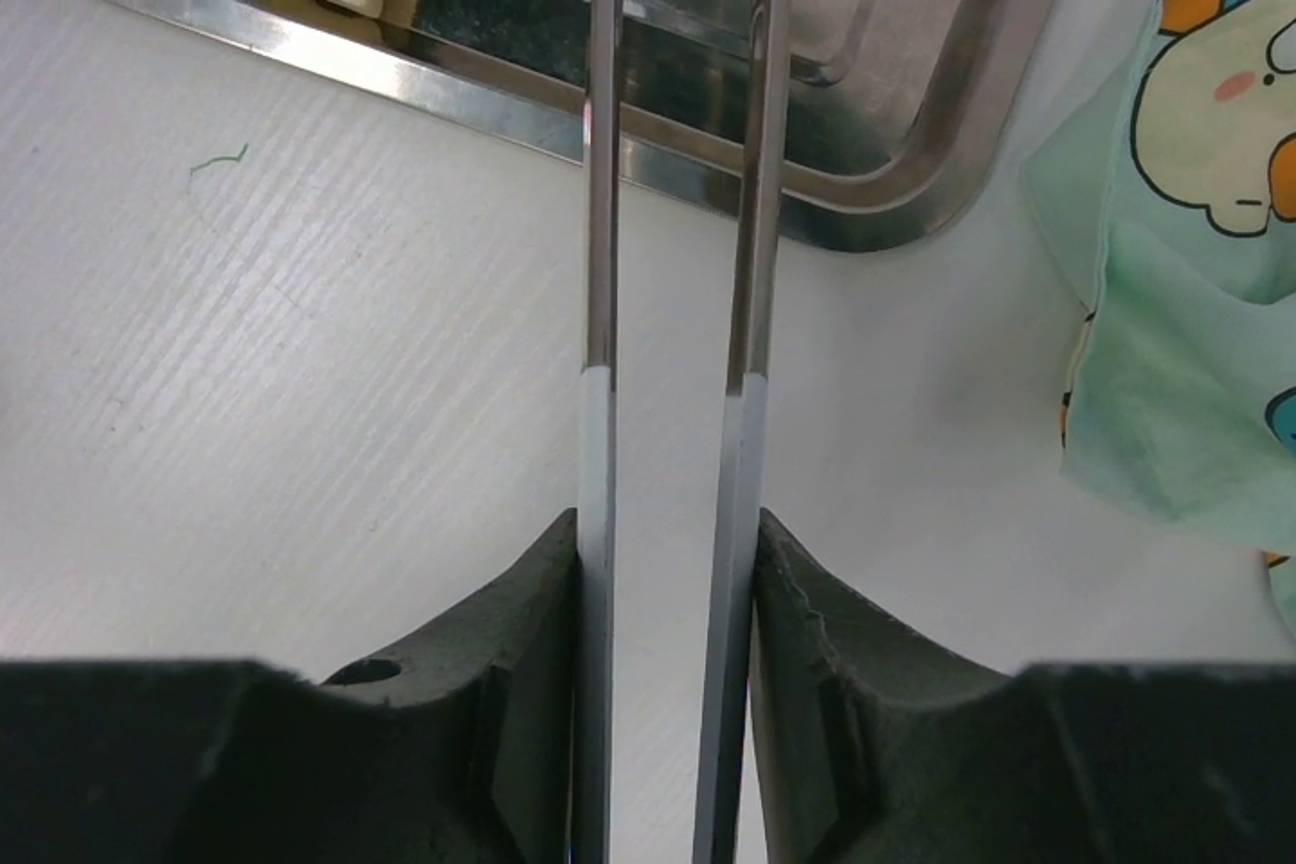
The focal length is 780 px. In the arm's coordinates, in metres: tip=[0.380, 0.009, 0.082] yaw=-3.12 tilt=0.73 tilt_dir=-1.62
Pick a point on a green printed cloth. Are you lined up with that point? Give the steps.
Green printed cloth: at (1237, 179)
Going straight down, the gripper lands at: (653, 453)
Gap right in the picture ≈ 0.160 m
Gap up in the picture ≈ 0.076 m
Picture right, in the arm's axes = (cos(yaw), sin(yaw)) = (cos(-3.12), sin(-3.12)) = (-1.000, -0.022)
Picture up, in the arm's axes = (-sin(yaw), cos(yaw)) = (0.022, -1.000)
Move = gap right × picture right + gap up × picture up = 0.160 × (-1.000, -0.022) + 0.076 × (0.022, -1.000) = (-0.158, -0.080) m
New position = tip + move = (0.380, 0.009) + (-0.158, -0.080) = (0.222, -0.071) m
Distance to move = √((-0.158)² + (-0.080)²) = 0.177 m
Lined up (within 0.02 m)? 0.177 ≥ 0.02, so no
